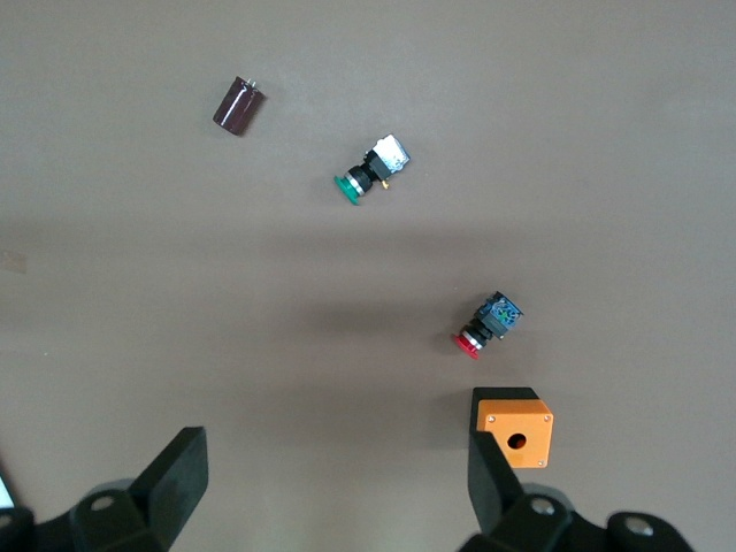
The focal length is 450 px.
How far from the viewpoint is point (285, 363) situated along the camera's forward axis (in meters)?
0.55

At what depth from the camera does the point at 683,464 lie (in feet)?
1.94

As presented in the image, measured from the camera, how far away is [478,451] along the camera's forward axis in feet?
0.43

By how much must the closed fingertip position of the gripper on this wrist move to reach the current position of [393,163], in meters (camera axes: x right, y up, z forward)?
(0.035, 0.178, 0.299)

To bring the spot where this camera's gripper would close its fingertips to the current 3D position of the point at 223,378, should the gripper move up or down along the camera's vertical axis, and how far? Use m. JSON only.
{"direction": "down", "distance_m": 0.065}

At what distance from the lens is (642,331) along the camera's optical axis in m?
0.54

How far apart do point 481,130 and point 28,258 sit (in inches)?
20.90

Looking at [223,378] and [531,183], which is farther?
[223,378]

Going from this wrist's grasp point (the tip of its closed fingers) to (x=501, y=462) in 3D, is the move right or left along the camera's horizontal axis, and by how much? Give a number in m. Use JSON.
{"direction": "right", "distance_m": 0.048}

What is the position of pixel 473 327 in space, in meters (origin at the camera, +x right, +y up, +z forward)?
(0.120, -0.058, 0.522)

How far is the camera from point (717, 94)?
1.552 feet

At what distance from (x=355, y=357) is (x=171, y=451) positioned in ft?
1.37

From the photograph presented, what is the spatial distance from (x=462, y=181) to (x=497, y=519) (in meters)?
0.42

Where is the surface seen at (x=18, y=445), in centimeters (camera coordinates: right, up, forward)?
(-45.2, -21.5, 56.6)

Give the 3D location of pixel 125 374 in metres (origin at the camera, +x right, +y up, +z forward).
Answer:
(-0.302, -0.119, 0.544)

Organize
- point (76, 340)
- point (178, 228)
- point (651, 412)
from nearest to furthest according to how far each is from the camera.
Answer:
1. point (178, 228)
2. point (76, 340)
3. point (651, 412)

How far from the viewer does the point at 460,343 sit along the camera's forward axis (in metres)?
0.52

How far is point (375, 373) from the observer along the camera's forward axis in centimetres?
55.0

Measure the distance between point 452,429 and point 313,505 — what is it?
0.22 meters

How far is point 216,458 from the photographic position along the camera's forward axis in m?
0.58

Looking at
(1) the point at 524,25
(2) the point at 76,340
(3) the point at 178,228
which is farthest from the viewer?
(2) the point at 76,340

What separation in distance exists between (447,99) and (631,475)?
21.43 inches

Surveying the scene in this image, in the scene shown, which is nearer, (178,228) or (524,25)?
(524,25)

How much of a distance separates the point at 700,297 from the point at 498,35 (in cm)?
38.9

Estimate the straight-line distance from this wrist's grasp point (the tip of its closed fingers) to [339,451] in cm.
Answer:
44.7

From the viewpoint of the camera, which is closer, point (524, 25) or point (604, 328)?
point (524, 25)

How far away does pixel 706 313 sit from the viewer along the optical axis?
0.54 metres
